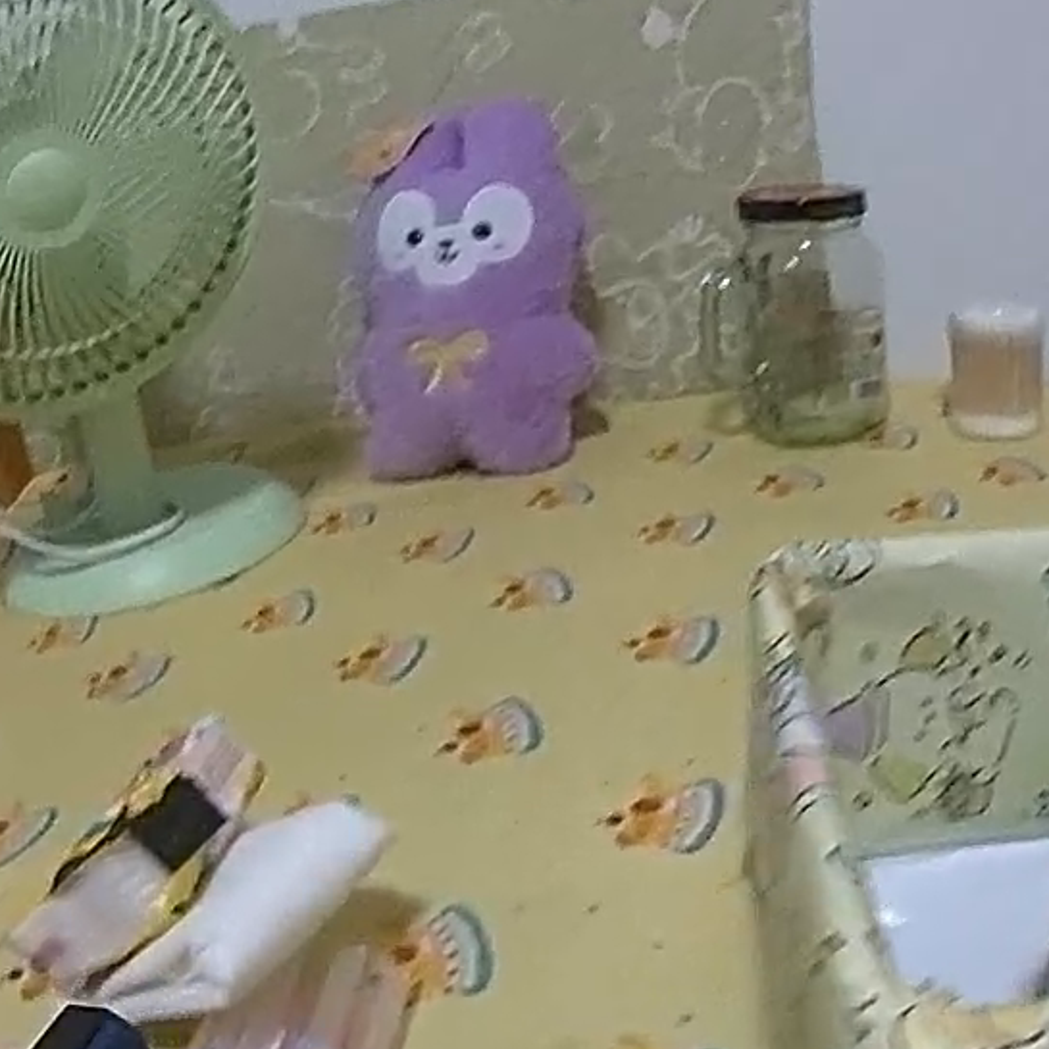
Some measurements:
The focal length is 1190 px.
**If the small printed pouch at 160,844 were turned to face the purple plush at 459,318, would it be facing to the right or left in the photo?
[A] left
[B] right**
[B] right

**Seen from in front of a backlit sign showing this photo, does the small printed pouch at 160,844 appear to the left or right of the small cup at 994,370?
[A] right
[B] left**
[B] left

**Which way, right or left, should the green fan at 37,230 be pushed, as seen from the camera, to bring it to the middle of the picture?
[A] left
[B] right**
[B] right

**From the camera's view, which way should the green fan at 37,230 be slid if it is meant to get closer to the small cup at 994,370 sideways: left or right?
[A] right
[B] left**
[A] right

